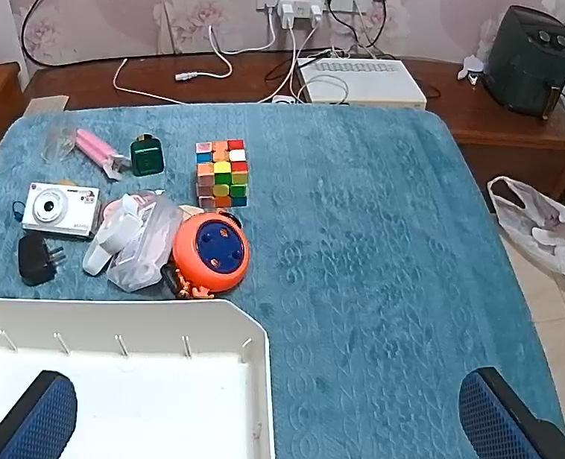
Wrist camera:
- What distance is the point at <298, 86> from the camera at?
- About 47.4 inches.
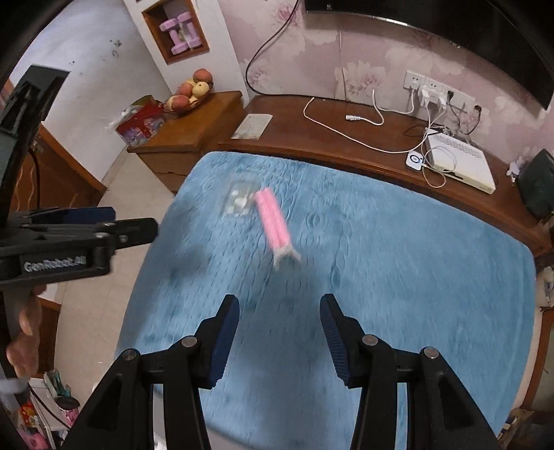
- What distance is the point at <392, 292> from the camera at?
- About 8.4 inches.
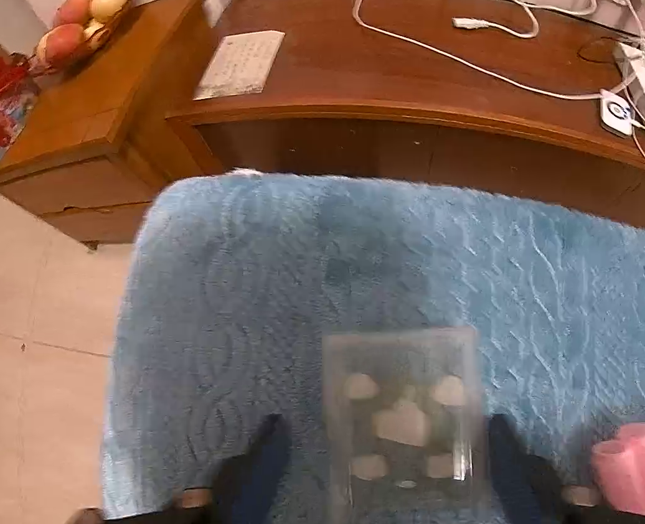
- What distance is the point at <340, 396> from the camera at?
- About 4.9 inches.
